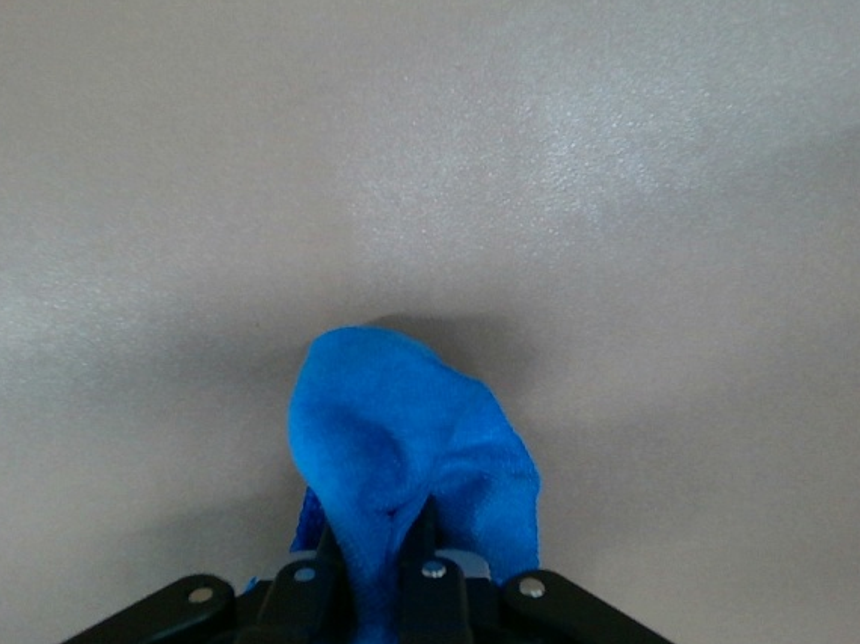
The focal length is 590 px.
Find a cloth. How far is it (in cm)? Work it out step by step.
Location: (393, 430)
Edge pixels: (305, 502), (537, 493)
Size in the image = sqrt((537 - 305)**2 + (502 - 493)**2) = 232 px
Real size ~ 5.7 cm
Depth = focal length * real size / size in the image = 590 * 5.7 / 232 = 14.5 cm
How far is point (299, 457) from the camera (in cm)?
13.0
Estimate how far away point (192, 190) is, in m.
0.16
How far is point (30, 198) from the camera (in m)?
0.16
